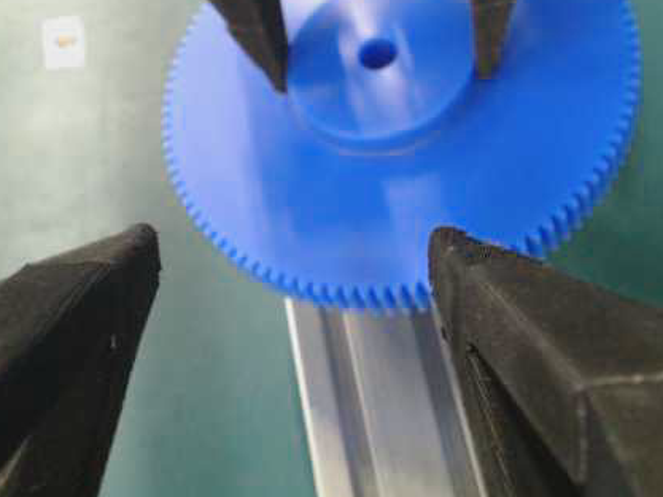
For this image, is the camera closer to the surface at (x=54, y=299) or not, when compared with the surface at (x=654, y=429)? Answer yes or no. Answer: no
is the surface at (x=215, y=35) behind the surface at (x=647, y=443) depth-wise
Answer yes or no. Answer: yes
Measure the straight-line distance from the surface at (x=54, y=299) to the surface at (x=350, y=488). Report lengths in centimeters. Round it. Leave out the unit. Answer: 23
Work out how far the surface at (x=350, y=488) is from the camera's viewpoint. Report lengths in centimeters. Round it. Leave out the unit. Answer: 33
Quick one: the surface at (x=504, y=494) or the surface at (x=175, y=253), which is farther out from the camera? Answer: surface at (x=175, y=253)
